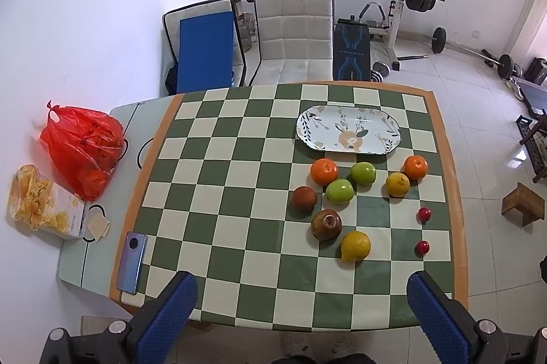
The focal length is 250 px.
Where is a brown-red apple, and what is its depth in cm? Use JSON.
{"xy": [326, 224], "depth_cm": 50.5}
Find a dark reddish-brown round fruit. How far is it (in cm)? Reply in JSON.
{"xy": [304, 197], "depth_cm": 54.4}
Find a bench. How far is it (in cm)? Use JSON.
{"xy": [352, 48], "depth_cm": 169.3}
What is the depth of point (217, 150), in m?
0.660
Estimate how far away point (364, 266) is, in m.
0.522
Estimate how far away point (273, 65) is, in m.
1.260
